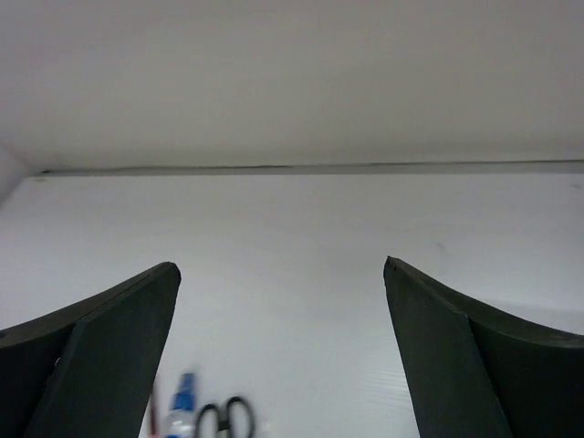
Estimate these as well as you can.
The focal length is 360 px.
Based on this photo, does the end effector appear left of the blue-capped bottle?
no
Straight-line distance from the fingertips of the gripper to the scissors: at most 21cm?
no
